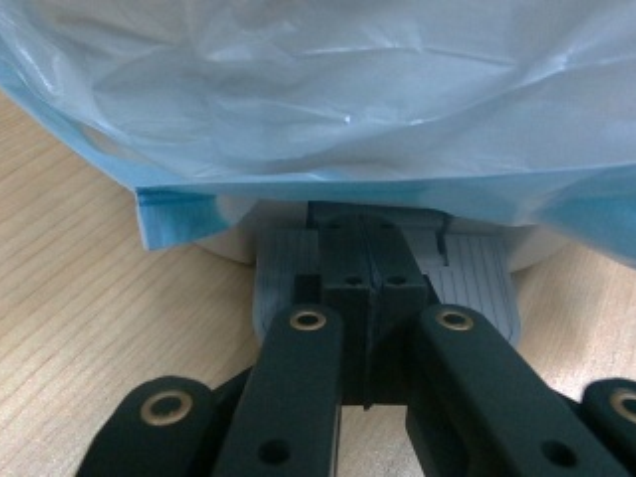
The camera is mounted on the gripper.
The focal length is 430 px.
Q: What's the camera depth reading for pixel [62, 452]?
A: 0.104 metres
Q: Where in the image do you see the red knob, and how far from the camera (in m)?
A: no red knob in this image
Q: In terms of depth, which comes first from the camera: pixel [340, 245] or pixel [575, 40]?
A: pixel [575, 40]
Q: How far off is pixel [553, 34] from the drooping bag at pixel [342, 90]?
A: 0.031 metres
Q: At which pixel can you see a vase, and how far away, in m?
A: can't see any vase
Q: At which pixel can you see a grey ribbed pedal, and how far away, in m?
A: [479, 269], 0.097 metres
